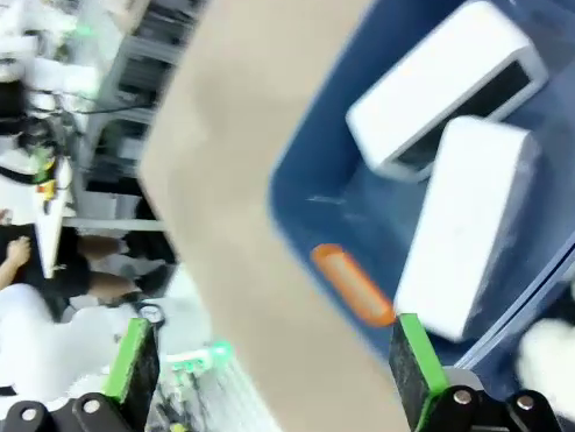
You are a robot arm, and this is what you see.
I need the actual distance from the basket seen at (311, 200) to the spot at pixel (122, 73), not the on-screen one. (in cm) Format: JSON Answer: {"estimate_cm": 157.4}
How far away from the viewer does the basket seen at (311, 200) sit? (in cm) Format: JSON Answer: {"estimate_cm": 36.5}
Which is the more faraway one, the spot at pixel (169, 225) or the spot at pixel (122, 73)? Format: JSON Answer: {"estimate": "spot at pixel (122, 73)"}
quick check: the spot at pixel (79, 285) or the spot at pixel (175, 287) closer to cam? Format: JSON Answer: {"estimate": "spot at pixel (175, 287)"}
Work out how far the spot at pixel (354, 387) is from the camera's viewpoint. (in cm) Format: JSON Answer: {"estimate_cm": 38.0}
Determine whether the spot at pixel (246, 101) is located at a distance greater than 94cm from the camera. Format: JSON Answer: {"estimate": false}
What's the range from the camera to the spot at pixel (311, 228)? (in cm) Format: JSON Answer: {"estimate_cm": 34.1}
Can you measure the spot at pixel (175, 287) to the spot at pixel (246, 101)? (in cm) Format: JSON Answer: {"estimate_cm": 47.5}
